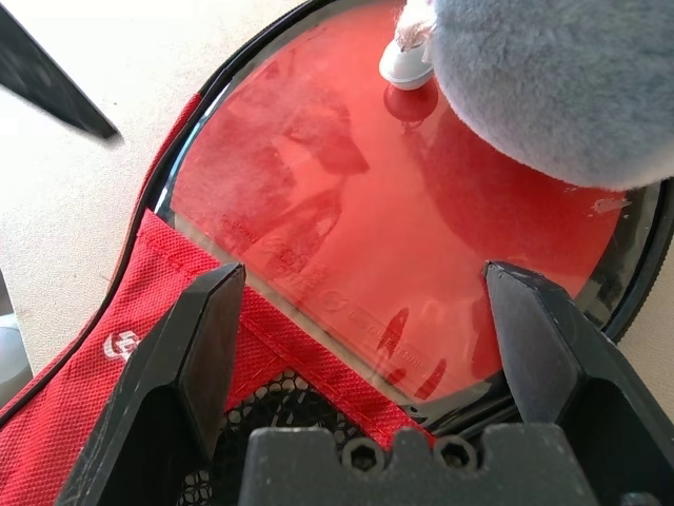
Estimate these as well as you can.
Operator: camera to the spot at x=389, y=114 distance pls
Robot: 15.7 centimeters
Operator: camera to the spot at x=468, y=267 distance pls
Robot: 13.1 centimeters
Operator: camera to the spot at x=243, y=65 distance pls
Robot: 17.8 centimeters
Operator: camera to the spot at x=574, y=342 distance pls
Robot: 8.1 centimeters
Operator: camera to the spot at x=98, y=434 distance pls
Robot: 6.6 centimeters
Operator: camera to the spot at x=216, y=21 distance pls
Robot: 22.0 centimeters
